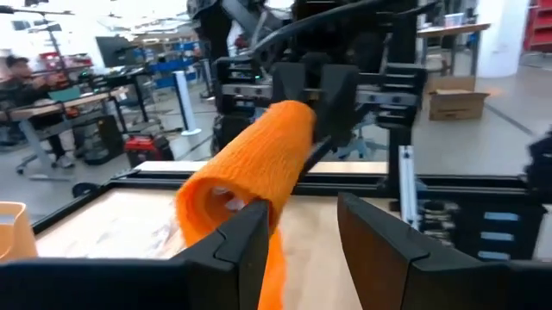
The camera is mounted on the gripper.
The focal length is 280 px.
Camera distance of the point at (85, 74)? 3689 millimetres
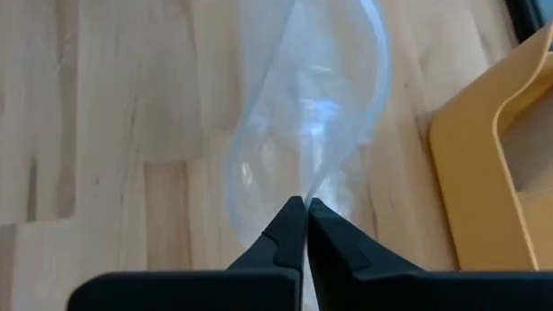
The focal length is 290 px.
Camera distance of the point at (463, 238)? 236 millimetres
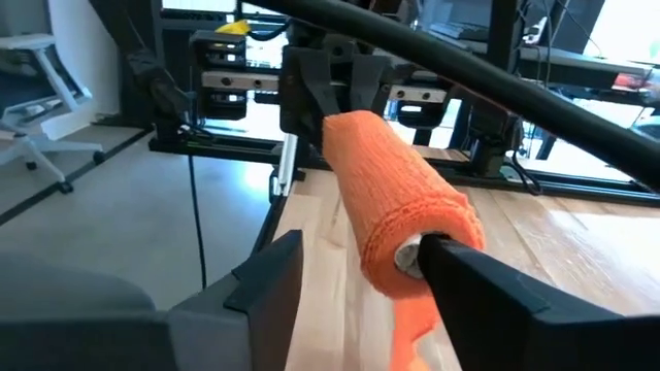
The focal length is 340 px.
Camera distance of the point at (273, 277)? 73 millimetres
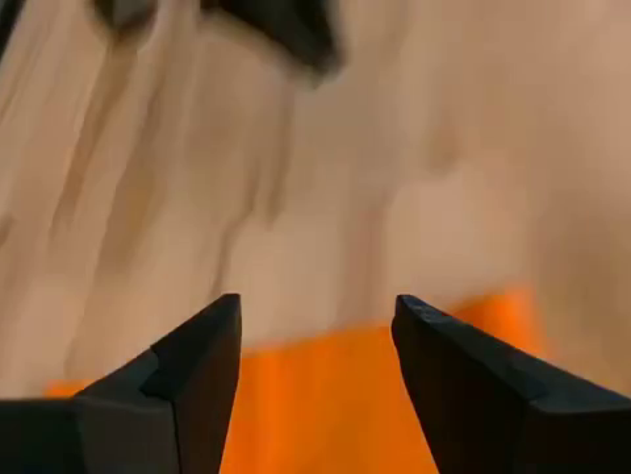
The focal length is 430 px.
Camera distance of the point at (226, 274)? 301 millimetres
